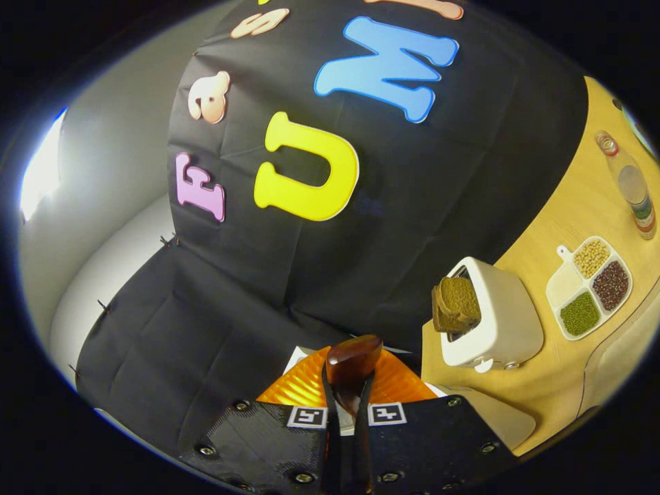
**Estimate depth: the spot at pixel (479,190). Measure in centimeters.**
roughly 41.7 centimetres

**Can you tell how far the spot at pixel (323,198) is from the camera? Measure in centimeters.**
roughly 57.6 centimetres

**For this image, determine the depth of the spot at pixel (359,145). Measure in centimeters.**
roughly 46.6 centimetres

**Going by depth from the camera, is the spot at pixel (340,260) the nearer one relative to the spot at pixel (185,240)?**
yes

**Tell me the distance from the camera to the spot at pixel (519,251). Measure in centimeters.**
roughly 39.6 centimetres

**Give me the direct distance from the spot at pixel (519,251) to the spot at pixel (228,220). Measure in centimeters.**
roughly 91.4 centimetres

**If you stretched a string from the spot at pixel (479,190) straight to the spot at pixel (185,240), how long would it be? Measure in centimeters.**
roughly 112.8 centimetres

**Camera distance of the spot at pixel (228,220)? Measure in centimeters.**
roughly 74.1 centimetres

